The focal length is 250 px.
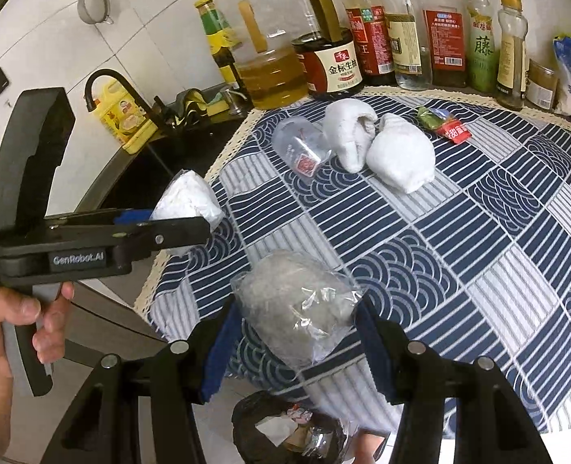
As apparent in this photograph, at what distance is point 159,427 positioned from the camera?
40mm

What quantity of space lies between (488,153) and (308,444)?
641 millimetres

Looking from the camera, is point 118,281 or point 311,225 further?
point 118,281

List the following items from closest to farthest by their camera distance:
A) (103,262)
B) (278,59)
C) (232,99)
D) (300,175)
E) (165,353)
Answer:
(165,353), (103,262), (300,175), (278,59), (232,99)

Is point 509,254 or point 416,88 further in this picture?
point 416,88

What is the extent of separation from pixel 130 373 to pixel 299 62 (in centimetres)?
46.8

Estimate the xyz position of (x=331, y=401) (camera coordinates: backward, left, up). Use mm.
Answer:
(-151, -32, -125)

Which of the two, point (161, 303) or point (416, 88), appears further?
point (416, 88)

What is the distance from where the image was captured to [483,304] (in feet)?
0.474

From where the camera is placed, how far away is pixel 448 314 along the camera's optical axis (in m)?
0.154

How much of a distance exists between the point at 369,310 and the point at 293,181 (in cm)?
22.1

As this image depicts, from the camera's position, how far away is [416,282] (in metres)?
0.178

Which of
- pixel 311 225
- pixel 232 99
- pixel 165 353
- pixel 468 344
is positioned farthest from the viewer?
pixel 232 99

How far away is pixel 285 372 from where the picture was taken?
17.4cm

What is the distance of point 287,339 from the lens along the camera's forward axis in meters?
0.102

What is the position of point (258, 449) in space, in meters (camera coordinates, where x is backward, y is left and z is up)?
(-0.421, 0.071, -0.514)

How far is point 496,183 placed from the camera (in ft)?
0.627

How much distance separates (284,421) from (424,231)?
0.536 meters

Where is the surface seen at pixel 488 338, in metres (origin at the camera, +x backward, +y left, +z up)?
(-0.129, -0.152, -0.080)

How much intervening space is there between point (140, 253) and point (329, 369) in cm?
15.2

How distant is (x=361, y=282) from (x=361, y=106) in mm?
186

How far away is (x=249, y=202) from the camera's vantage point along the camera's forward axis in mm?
301

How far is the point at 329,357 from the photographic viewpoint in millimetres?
171
